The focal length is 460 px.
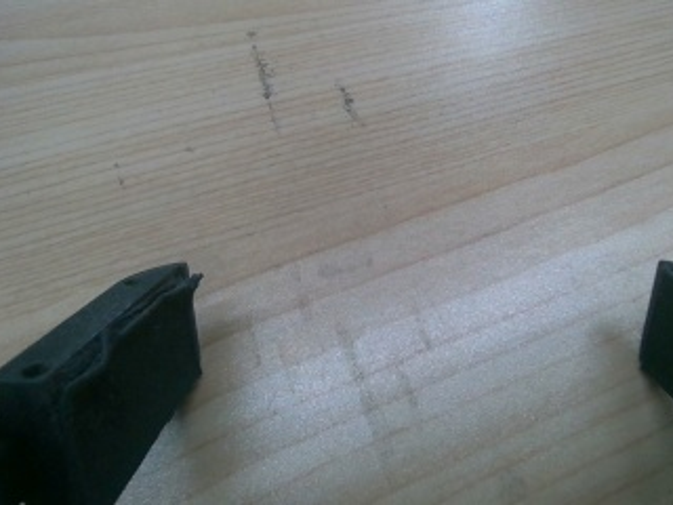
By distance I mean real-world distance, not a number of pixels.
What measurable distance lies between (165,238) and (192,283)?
29mm

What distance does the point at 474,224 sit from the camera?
0.110 meters

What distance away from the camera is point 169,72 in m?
0.139

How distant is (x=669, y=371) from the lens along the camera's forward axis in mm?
74

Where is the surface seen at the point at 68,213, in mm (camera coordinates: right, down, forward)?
(-67, -10, 120)

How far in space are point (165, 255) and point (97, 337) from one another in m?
0.048

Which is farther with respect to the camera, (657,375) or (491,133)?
(491,133)

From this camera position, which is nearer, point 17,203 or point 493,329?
point 493,329

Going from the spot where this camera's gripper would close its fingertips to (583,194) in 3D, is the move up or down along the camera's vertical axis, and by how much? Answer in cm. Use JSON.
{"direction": "up", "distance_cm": 2.2}

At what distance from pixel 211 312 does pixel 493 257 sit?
0.217ft

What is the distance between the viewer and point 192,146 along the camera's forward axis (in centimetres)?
12.6

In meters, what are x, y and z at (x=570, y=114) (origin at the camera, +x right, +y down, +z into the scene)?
(0.066, -0.039, 0.123)

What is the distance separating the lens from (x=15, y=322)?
4.24 inches

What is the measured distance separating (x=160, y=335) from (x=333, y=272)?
4.2cm

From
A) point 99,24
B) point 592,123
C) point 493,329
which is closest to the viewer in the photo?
point 493,329

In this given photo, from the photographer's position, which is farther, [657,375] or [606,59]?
[606,59]

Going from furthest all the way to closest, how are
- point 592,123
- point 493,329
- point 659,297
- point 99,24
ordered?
point 99,24
point 592,123
point 493,329
point 659,297

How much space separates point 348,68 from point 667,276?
0.101 metres

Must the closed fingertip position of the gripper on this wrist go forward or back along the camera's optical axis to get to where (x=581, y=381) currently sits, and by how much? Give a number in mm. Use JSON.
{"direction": "back", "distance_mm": 21}

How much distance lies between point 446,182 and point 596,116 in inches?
1.93

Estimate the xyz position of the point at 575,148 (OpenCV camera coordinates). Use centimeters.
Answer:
(6.4, -2.8, 11.8)

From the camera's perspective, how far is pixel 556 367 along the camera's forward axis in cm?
9.4

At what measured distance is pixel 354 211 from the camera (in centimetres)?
11.3

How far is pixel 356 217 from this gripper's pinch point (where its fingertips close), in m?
0.021

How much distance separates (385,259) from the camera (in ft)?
0.351

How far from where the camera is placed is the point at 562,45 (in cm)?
13.5

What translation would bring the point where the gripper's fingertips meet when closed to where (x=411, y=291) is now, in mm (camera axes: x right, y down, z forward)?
(-1, 1, -9)
